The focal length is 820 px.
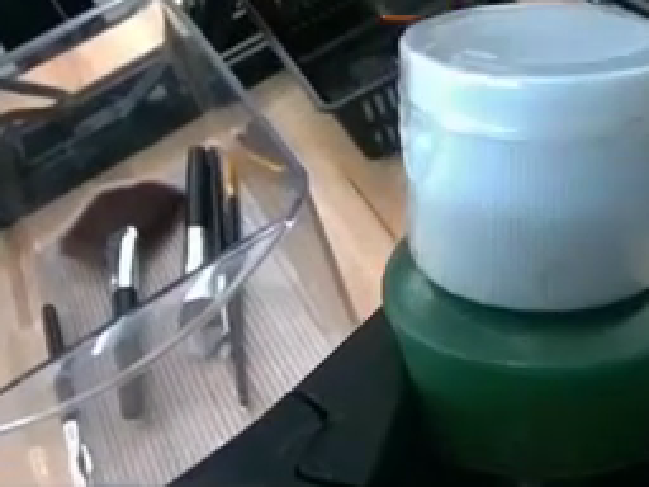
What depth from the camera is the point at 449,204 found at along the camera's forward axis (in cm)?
7.0

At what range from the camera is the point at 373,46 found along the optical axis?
48.1 centimetres

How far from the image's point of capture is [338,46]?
1.629 feet

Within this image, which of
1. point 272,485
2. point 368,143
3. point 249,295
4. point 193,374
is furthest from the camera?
point 368,143

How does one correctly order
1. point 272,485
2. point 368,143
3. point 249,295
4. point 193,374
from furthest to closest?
point 368,143, point 193,374, point 249,295, point 272,485

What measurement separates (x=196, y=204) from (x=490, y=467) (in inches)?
14.89

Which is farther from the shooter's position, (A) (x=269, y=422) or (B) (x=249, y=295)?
(B) (x=249, y=295)

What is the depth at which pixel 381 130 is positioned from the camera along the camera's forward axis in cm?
41.8

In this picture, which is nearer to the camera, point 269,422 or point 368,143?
point 269,422

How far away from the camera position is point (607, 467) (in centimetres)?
7.4

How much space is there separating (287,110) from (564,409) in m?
0.43

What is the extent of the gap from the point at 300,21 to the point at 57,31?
0.445ft

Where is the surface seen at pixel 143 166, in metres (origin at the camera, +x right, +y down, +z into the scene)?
(-0.105, -0.047, 0.507)

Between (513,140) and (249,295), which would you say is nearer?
(513,140)

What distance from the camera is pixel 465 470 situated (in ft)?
0.26

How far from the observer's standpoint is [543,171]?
64 millimetres

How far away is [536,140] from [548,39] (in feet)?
0.04

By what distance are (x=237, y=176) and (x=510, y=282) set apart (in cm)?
40.5

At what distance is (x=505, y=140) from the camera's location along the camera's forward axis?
6.3cm

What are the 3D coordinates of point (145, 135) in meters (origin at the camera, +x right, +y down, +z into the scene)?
(-0.106, -0.066, 0.514)

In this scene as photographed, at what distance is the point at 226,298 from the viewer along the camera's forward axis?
0.906 feet

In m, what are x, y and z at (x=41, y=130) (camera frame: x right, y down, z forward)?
(-0.157, -0.065, 0.488)
